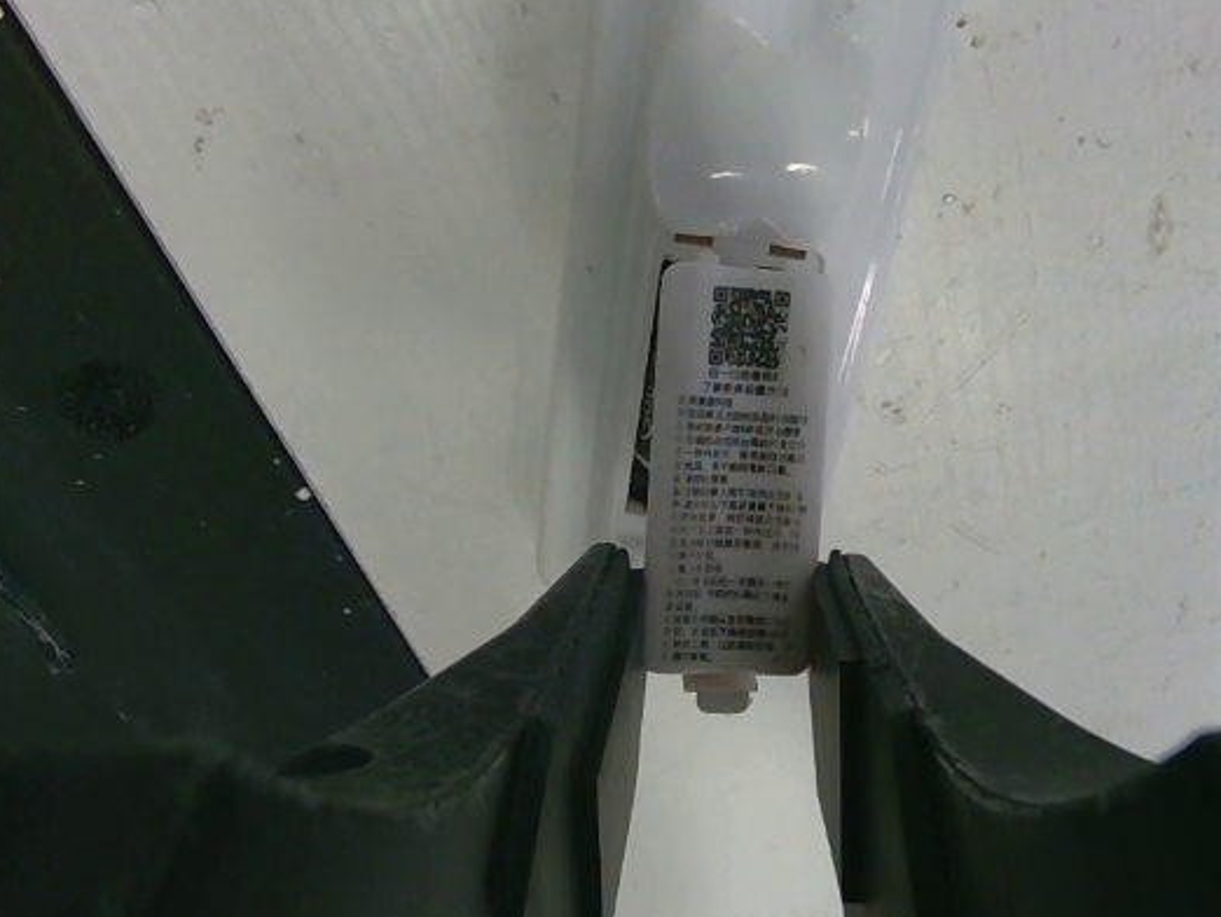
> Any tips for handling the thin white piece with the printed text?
Grip it lightly by its long side edges so it doesn't bend or crack and the print doesn't get scuffed.
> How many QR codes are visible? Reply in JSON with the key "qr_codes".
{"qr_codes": 1}
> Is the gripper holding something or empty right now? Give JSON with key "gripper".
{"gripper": "holding"}
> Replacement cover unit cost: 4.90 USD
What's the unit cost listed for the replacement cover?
The replacement cover is listed at 4.90 USD per unit.
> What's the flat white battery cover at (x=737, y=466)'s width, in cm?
About 2.3 cm
